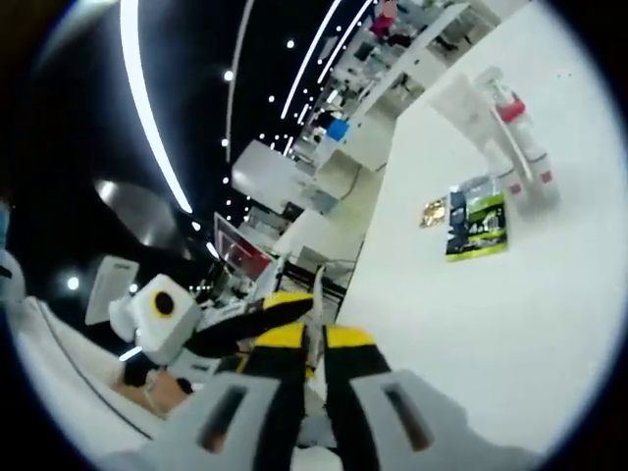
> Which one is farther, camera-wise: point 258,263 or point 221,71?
Point 221,71
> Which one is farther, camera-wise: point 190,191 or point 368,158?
Point 190,191
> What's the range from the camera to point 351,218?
~2.98 m
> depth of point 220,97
~2.49 m
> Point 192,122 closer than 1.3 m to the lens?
No
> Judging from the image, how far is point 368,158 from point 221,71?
~2.56 m
